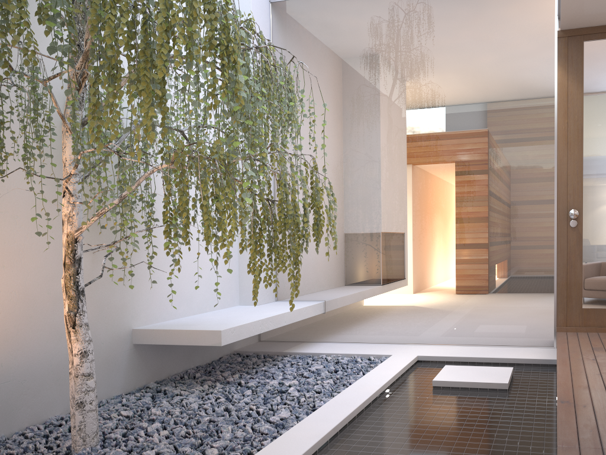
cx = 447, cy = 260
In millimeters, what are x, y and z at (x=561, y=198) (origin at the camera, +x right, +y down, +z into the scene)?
(962, -517, 4091)

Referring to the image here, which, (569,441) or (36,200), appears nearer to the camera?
(569,441)

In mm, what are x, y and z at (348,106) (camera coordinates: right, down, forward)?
(-879, -1386, 4475)

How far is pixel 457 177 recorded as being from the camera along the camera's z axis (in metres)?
4.29

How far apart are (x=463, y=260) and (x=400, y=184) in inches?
34.7

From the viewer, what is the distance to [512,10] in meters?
4.12

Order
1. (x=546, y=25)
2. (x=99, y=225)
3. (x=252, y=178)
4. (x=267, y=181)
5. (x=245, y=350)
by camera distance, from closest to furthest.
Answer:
1. (x=252, y=178)
2. (x=267, y=181)
3. (x=99, y=225)
4. (x=546, y=25)
5. (x=245, y=350)

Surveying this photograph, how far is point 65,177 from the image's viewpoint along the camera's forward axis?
2.09 metres

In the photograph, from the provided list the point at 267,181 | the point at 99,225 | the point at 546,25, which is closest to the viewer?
the point at 267,181

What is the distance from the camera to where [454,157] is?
14.1 feet

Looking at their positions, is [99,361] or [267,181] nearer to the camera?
[267,181]

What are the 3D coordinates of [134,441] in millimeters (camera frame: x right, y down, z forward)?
(-1512, 892, 2461)

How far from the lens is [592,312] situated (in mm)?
4079

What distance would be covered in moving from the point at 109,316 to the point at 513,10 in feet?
12.2

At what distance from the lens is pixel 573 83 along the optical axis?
13.2ft

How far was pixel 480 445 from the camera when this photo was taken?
2.36 m

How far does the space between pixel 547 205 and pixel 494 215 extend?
448mm

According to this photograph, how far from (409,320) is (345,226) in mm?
1044

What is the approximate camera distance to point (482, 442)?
2.39 metres

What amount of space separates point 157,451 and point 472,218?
2.80 m

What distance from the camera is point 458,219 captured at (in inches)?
169

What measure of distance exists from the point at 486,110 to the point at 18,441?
370cm

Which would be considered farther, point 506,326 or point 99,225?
point 506,326
